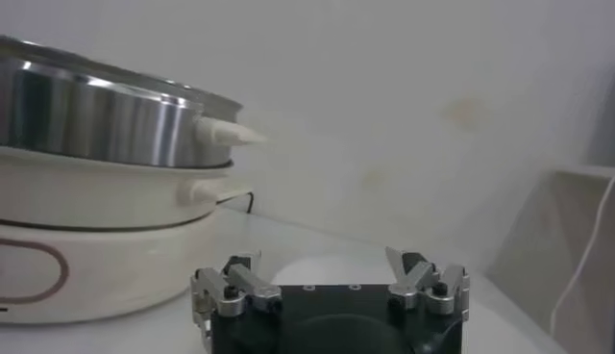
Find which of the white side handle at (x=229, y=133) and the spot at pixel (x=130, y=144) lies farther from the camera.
The white side handle at (x=229, y=133) is deeper.

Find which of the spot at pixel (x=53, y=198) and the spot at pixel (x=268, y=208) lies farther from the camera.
The spot at pixel (x=268, y=208) is deeper.

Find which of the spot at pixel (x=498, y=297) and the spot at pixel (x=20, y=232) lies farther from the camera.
The spot at pixel (x=498, y=297) is deeper.

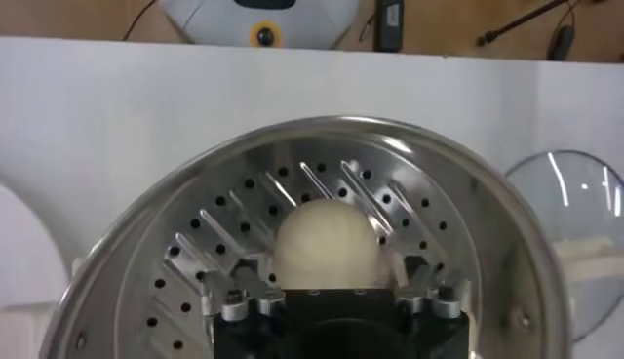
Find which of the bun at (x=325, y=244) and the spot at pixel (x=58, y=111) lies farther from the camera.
The spot at pixel (x=58, y=111) is deeper.

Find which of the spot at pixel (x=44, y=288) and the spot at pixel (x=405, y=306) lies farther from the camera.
The spot at pixel (x=44, y=288) is deeper.

